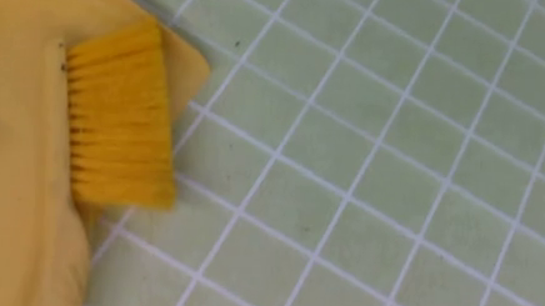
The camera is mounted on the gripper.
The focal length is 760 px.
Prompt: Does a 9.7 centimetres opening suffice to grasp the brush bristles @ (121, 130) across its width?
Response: Yes

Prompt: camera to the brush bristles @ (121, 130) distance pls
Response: 426 millimetres

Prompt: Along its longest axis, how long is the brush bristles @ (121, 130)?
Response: 106 millimetres

